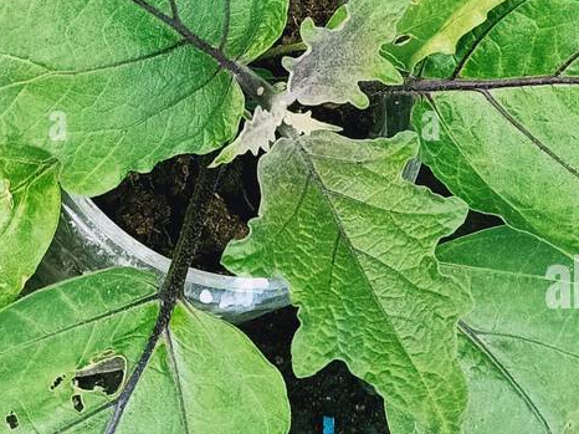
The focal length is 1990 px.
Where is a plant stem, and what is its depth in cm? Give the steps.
Position in the image: (185, 241)
Opposite edges: (163, 320), (208, 168)
Span in the image = √((208 − 163)² + (320 − 168)²) = 159 px
Real span ≈ 3.7 cm
Depth = focal length × real span / span in the image = 1990 × 3.7 / 159 = 46.3 cm
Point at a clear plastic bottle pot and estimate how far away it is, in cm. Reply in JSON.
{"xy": [121, 245], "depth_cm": 48.7}
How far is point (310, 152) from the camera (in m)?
0.428
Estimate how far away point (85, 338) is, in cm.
45.0
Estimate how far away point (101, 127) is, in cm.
41.0
